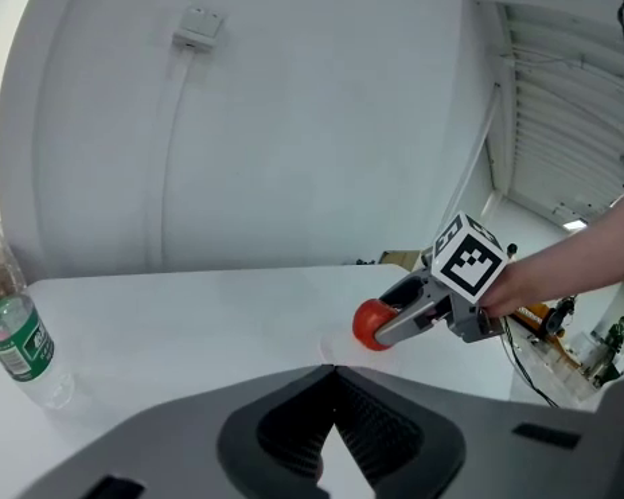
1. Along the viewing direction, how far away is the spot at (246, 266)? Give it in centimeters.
59.9 centimeters.
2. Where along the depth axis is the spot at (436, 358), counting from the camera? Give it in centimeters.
34.8 centimeters.
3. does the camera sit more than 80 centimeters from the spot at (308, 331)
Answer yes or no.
No.
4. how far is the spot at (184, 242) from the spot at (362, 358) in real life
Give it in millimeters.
472 millimeters.
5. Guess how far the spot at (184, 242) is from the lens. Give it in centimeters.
46.4 centimeters.
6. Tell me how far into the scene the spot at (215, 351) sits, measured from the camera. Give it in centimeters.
25.1 centimeters.
